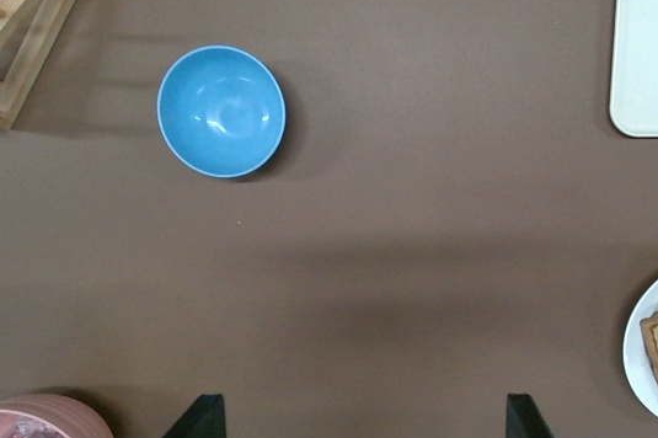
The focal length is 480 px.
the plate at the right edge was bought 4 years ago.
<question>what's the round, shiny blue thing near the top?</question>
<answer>a bowl</answer>
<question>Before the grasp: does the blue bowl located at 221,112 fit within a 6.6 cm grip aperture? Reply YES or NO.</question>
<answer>NO.</answer>
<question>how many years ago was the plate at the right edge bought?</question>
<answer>4 years</answer>
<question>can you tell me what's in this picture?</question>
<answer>a brown surface seen from above with a round container, a wooden item, a pale tray, a plate with something on it and a pink ribbed object around the edges, plus two dark gripper fingers at the bottom.</answer>
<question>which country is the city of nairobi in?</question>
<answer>kenya</answer>
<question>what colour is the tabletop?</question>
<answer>greyish brown</answer>
